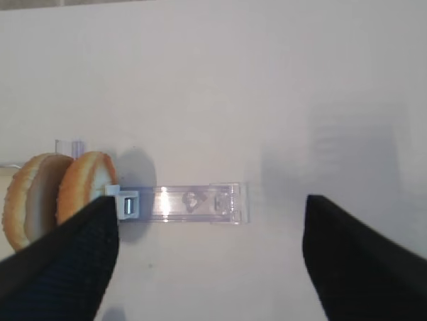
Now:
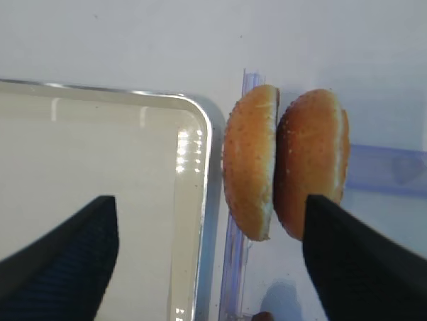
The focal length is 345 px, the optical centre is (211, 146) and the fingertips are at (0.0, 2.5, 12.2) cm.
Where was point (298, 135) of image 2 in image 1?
[60, 187]
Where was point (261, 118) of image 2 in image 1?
[21, 179]
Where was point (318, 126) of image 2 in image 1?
[70, 180]
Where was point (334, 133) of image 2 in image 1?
[77, 184]
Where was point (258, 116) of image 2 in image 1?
[20, 178]
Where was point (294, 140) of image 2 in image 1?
[58, 192]
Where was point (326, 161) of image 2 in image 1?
[70, 204]
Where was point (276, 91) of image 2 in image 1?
[44, 158]
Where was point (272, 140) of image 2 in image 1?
[24, 194]
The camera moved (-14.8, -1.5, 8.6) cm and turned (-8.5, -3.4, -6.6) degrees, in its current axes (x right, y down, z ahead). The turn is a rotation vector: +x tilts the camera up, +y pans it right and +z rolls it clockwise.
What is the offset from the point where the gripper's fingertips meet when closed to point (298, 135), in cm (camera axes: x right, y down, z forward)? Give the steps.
Same point in image 1: (60, 187)
Lens distortion: small
With the camera's turn undone = (60, 187) rotated by (8.5, 3.4, 6.6) degrees = (84, 119)
Disparity in x = 84 − 298 = -214 px
Pixels from centre = 84 − 211 = -127 px
Depth = (focal length × move right − pixels from centre × move ahead) / disparity = (345 × (-14.8) − (-127) × 8.6) / (-214) = (-5106 − (-1092.2)) / (-214) = -4013.8 / (-214) = 18.8 cm
Right of the camera = (x − centre x) × depth / focal length = (298 − 211) × 18.8 / 345 = 4.7 cm
Down from the camera = (y − centre y) × depth / focal length = (135 − 146) × 18.8 / 345 = -0.6 cm
From the fingertips = (right, down, depth) − fingertips = (4.7, -0.6, 18.8) − (0.0, 2.5, 12.2) = (4.7, -3.1, 6.6) cm
If I closed now, would that point be between the fingertips? no
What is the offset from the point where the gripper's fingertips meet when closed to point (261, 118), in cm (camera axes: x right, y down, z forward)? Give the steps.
Same point in image 1: (21, 179)
Lens distortion: small
With the camera's turn undone = (21, 179) rotated by (8.5, 3.4, 6.6) degrees = (47, 107)
Disparity in x = 47 − 261 = -214 px
Pixels from centre = 47 − 211 = -164 px
Depth = (focal length × move right − pixels from centre × move ahead) / disparity = (345 × (-14.8) − (-164) × 8.6) / (-214) = (-5106 − (-1410.4)) / (-214) = -3695.6 / (-214) = 17.3 cm
Right of the camera = (x − centre x) × depth / focal length = (261 − 211) × 17.3 / 345 = 2.5 cm
Down from the camera = (y − centre y) × depth / focal length = (118 − 146) × 17.3 / 345 = -1.4 cm
From the fingertips = (right, down, depth) − fingertips = (2.5, -1.4, 17.3) − (0.0, 2.5, 12.2) = (2.5, -3.9, 5.1) cm
If I closed now, would that point be between the fingertips? no
